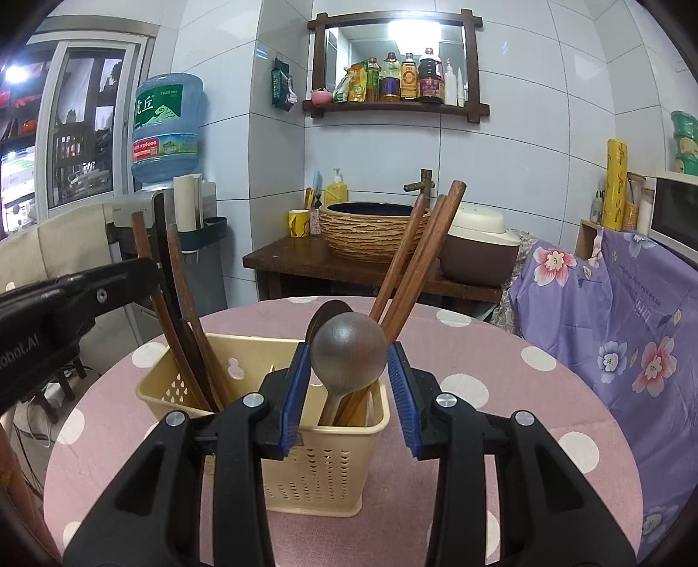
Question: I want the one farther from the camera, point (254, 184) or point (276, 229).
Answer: point (276, 229)

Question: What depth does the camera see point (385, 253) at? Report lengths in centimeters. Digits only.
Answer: 75.2

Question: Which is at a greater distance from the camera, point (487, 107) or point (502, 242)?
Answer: point (487, 107)

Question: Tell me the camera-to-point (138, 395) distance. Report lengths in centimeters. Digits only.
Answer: 10.6

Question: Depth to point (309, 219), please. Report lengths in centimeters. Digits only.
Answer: 106.5

